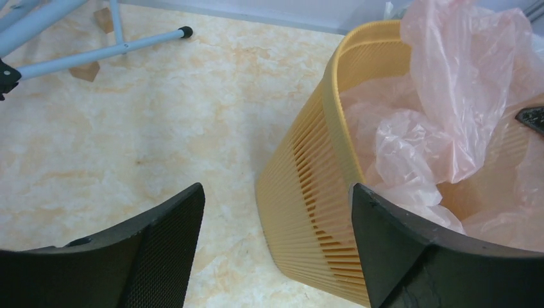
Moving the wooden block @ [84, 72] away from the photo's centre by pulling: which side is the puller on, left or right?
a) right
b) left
b
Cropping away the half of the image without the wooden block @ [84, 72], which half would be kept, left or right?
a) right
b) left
b
